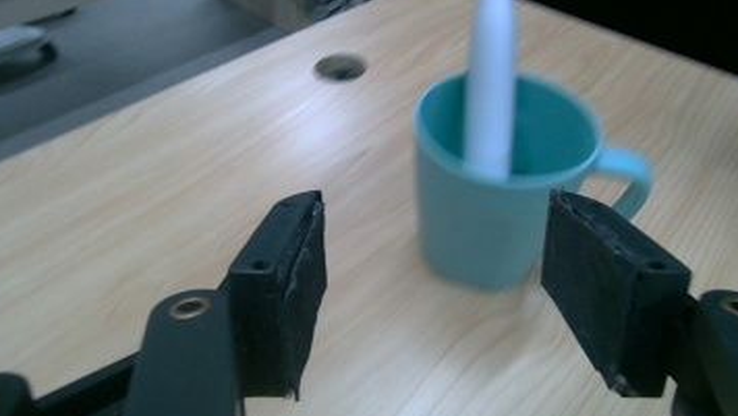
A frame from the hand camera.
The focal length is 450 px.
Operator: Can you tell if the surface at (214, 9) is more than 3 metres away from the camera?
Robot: No
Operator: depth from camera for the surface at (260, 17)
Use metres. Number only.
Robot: 1.770
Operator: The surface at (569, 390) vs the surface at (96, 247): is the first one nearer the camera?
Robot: Yes
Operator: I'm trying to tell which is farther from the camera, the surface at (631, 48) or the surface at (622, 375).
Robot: surface at (631, 48)
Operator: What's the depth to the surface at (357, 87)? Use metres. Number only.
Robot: 0.400
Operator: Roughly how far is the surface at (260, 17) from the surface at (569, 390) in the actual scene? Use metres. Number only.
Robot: 1.843
